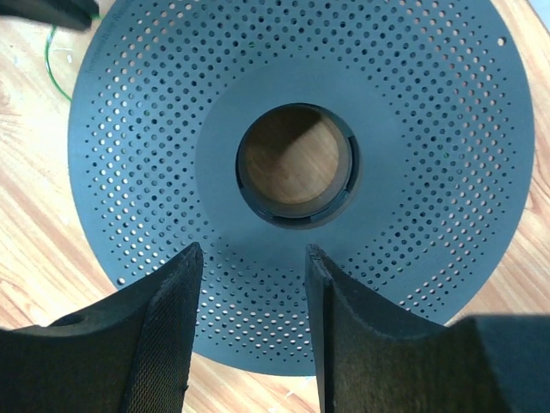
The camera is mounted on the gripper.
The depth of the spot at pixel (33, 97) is 22 centimetres.
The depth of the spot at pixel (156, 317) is 9 centimetres.
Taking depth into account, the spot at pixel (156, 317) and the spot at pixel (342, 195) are 11 centimetres apart.
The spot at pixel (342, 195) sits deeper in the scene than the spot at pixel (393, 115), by 2 centimetres.
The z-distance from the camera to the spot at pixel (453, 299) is 17 centimetres.
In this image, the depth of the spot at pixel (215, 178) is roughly 16 centimetres.
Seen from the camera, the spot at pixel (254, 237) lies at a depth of 16 centimetres.
